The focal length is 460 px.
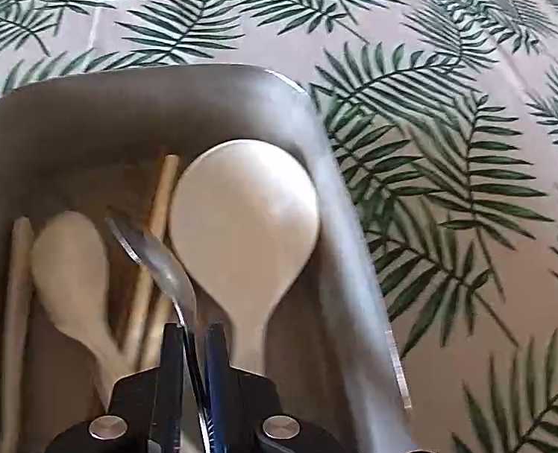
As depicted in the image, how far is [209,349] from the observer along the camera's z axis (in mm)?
107

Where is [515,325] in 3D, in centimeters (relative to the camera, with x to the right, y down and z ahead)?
(11.0, 4.4, 18.7)

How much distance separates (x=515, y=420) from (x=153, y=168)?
0.617ft

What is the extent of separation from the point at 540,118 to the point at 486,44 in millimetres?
84

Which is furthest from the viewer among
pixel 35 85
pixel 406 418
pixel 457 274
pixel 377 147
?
pixel 377 147

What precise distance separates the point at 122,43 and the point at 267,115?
0.137 metres

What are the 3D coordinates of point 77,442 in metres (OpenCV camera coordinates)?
(-0.034, 0.039, 0.070)

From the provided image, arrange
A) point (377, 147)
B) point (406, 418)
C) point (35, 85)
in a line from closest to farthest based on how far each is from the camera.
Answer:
point (406, 418) → point (35, 85) → point (377, 147)

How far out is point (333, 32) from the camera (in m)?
0.289

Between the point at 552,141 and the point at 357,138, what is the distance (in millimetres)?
154

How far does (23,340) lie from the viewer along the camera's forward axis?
0.462 feet

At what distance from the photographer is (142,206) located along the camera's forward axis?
0.596ft

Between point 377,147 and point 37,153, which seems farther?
point 377,147

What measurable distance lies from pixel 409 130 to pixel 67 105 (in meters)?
0.174

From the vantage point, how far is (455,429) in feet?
0.516

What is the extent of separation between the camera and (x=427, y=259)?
198mm

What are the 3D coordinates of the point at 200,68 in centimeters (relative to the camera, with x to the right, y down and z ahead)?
(-2.8, -5.9, 16.2)

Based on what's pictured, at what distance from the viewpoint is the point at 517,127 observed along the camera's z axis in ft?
0.880

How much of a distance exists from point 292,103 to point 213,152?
0.035 m

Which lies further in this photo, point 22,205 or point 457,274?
point 457,274

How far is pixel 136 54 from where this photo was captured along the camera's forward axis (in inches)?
9.71

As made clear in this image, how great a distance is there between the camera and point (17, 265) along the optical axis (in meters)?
0.150

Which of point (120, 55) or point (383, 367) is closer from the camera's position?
point (383, 367)
